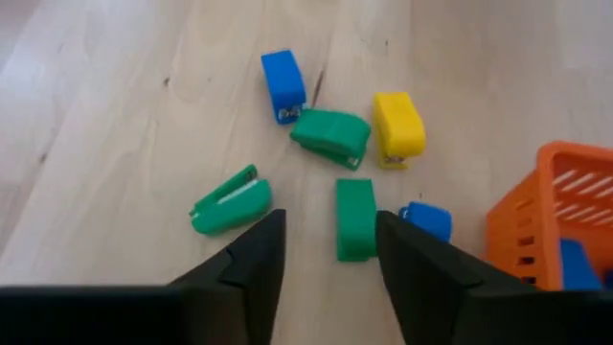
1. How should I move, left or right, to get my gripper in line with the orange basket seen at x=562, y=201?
The orange basket? right.
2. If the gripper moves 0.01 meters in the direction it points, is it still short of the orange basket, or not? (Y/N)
Y
